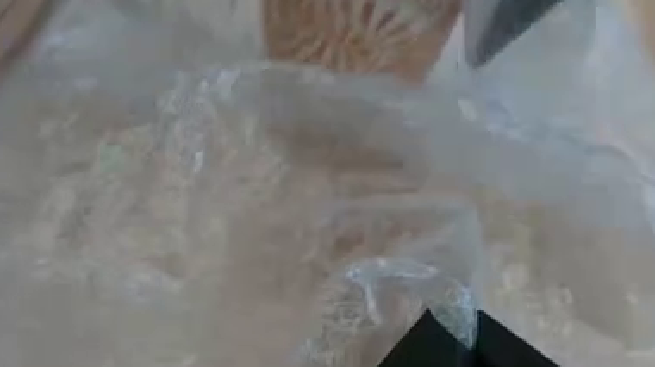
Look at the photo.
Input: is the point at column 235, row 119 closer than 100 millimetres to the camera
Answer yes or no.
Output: No
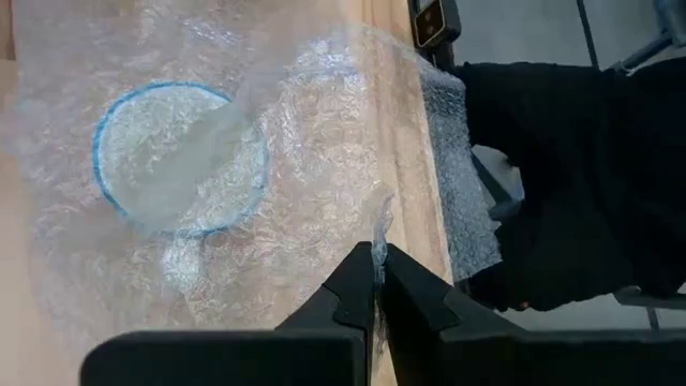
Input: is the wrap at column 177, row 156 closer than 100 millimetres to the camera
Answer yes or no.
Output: No
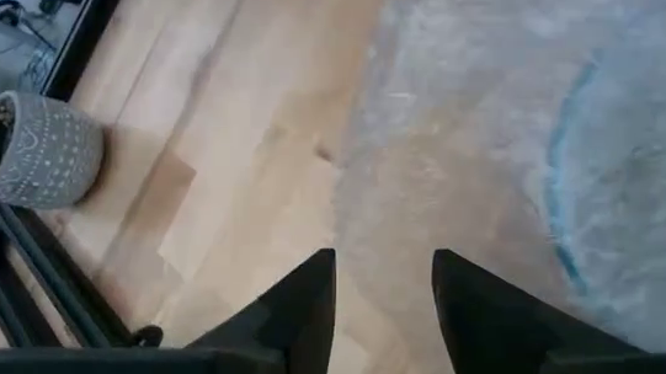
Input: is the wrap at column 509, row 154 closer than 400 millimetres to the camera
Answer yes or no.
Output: Yes
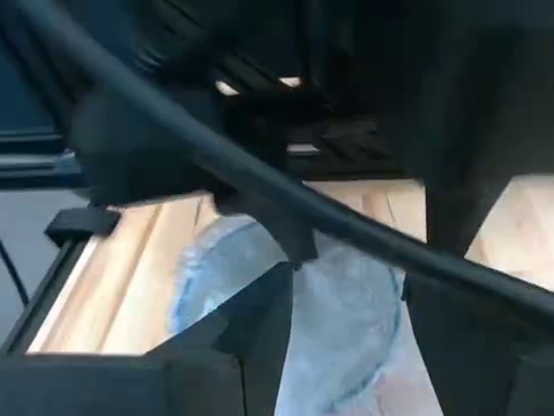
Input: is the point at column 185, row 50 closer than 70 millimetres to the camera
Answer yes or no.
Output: No
